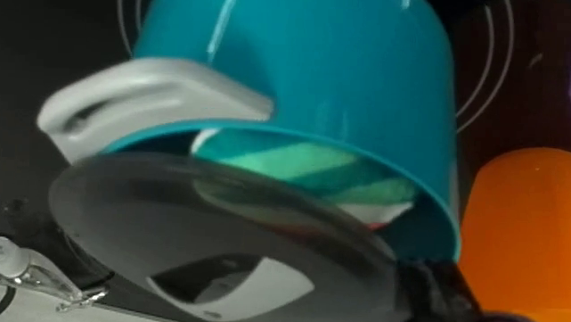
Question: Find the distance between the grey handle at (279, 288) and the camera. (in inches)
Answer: 7.4 inches.

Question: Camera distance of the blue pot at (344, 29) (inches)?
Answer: 6.9 inches.

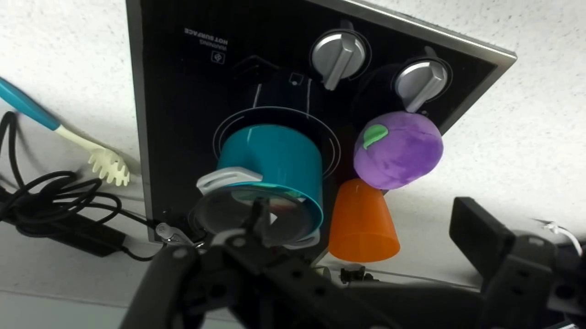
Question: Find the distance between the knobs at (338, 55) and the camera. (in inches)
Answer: 10.2 inches.

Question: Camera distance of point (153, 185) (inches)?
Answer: 17.3 inches.

